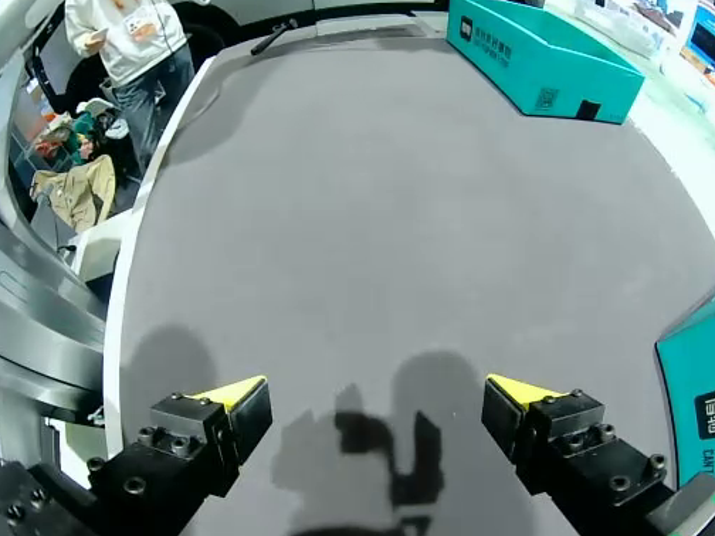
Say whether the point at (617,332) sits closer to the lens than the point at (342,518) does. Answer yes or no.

No

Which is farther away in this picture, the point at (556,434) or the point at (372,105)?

The point at (372,105)

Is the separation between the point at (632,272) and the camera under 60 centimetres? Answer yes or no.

Yes

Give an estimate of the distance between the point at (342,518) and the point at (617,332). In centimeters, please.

Roughly 32.3 centimetres

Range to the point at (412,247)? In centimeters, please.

Roughly 29.5 centimetres

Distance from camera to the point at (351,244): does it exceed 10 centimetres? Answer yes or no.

Yes

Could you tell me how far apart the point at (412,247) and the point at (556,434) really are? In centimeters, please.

Roughly 24.4 centimetres

